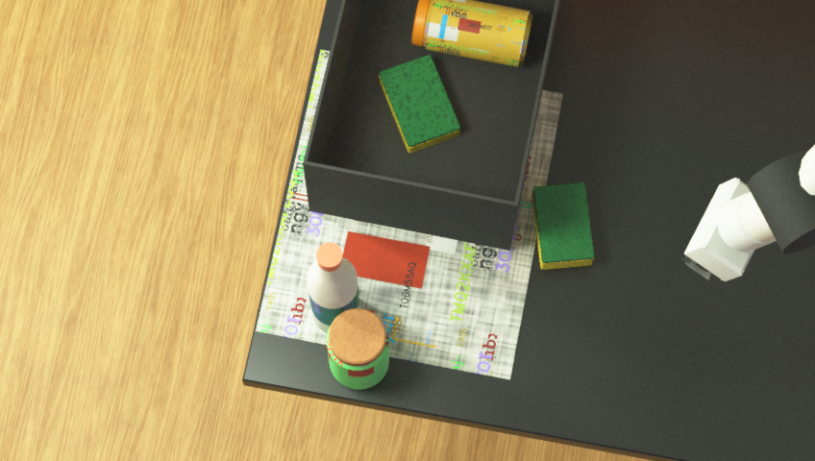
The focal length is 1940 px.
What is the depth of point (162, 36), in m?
3.498
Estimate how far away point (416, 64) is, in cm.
250.5
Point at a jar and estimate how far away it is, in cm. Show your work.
Pixel: (358, 349)
Edge pixels: (328, 349), (388, 349)
Size in pixels = 388 - 328 = 60 px
Physical size ≈ 7.2 cm
Depth = focal length × physical size / size in pixels = 1940 × 7.2 / 60 = 232.8 cm
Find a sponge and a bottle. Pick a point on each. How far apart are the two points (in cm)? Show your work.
Sponge: pixel (562, 226), depth ≈ 243.2 cm
Bottle: pixel (332, 285), depth ≈ 226.3 cm
Gap in the image plane ≈ 29.0 cm
Depth gap = 243.2 - 226.3 = 16.9 cm
Total distance = √(gap in the image plane² + depth gap²) = √(29.0² + 16.9²) = 33.6 cm
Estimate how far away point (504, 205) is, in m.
2.303
